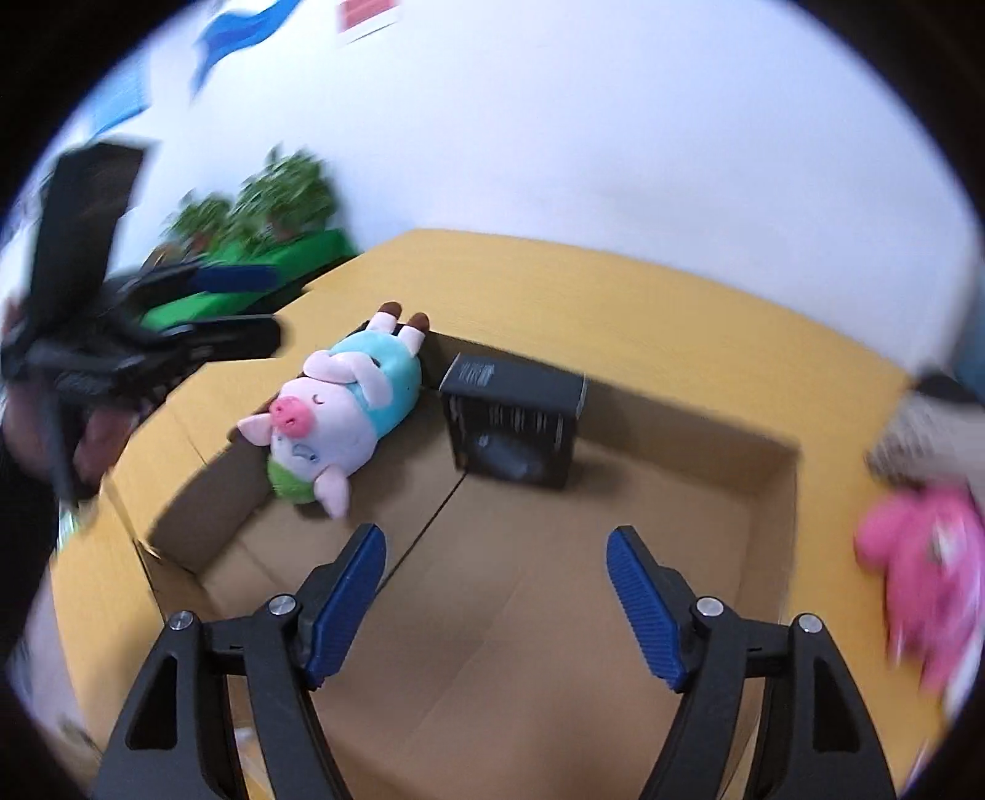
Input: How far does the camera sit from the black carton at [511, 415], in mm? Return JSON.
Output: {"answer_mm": 268}
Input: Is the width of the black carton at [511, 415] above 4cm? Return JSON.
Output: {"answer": true}
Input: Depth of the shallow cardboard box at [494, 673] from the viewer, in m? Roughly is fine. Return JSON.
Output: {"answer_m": 0.21}
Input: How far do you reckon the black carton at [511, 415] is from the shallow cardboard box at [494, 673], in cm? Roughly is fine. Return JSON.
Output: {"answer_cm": 18}
